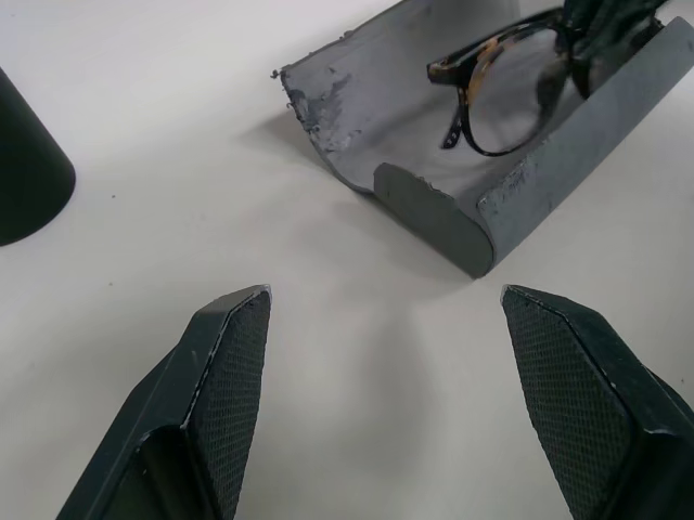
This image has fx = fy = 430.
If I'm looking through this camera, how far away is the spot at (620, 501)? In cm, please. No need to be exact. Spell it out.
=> Six centimetres
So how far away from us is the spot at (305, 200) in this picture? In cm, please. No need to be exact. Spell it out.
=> Eighteen centimetres
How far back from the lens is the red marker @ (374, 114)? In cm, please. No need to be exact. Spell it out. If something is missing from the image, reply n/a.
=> n/a
